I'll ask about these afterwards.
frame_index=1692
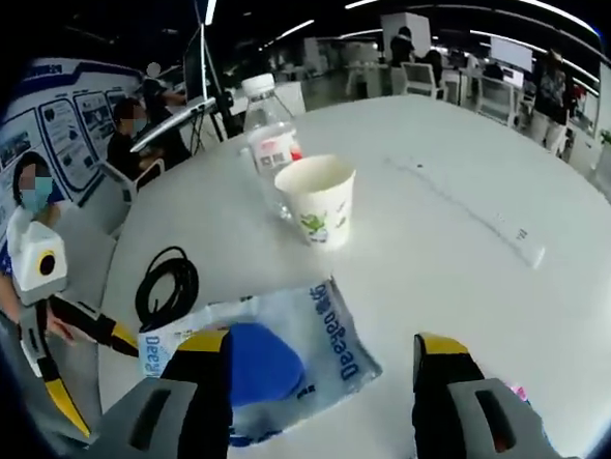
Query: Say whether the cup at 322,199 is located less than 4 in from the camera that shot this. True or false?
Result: false
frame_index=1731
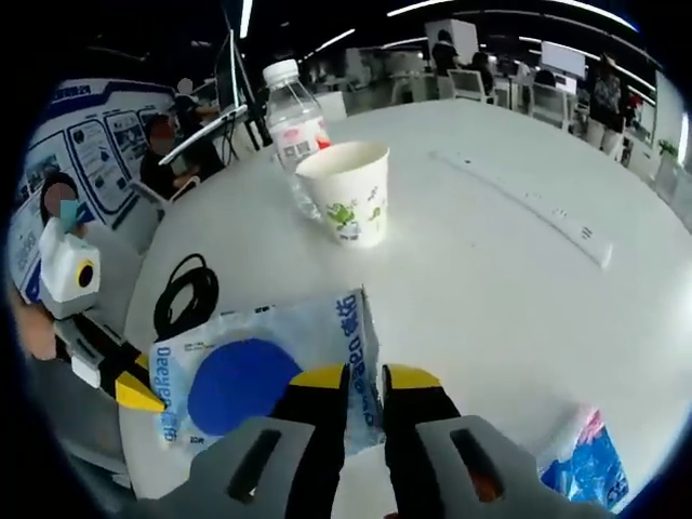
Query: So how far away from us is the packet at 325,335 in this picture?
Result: 5.8 in
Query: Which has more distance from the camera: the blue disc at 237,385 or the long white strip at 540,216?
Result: the long white strip
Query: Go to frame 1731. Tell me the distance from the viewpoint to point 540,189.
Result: 8.8 in
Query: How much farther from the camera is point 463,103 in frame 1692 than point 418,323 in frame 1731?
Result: 80.7 in
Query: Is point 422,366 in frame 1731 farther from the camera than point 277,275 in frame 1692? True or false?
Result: false
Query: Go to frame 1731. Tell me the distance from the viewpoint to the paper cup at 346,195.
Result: 6.3 in
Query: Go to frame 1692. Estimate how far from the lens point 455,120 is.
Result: 19.0 in
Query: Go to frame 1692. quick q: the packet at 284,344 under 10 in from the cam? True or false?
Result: true
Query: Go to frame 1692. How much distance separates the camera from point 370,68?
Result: 124.4 in
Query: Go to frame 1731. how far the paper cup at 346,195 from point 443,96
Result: 130.4 in
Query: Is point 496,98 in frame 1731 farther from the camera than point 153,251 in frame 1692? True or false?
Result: true
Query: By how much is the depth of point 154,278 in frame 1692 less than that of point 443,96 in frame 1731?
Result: 82.3 in
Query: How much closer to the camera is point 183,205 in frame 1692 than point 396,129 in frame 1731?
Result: 2.7 in
